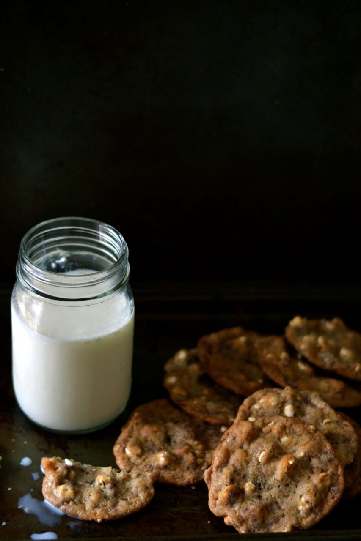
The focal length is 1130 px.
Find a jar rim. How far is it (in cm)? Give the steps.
Position in the image: (78, 280)
Endpoints: (18, 258), (127, 257)
Span in pixels = sqrt((127 - 18)^2 + (258 - 257)^2) = 109 px
Actual span ≈ 6.6 cm
Depth = focal length * actual span / span in pixels = 1130 * 6.6 / 109 = 68.4 cm
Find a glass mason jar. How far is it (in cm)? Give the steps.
Position in the image: (71, 324)
Endpoints: (71, 432), (73, 217)
Span in pixels = sqrt((73 - 71)^2 + (432 - 217)^2) = 215 px
Actual span ≈ 13.2 cm
Depth = focal length * actual span / span in pixels = 1130 * 13.2 / 215 = 69.4 cm
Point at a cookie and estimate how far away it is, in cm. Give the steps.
Position in the image: (274, 476)
Endpoints: (205, 481), (342, 471)
Span in pixels = sqrt((342 - 205)^2 + (481 - 471)^2) = 137 px
Actual span ≈ 7.9 cm
Depth = focal length * actual span / span in pixels = 1130 * 7.9 / 137 = 65.2 cm
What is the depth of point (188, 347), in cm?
78.3
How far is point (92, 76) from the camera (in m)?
0.730
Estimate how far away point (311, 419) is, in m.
0.689
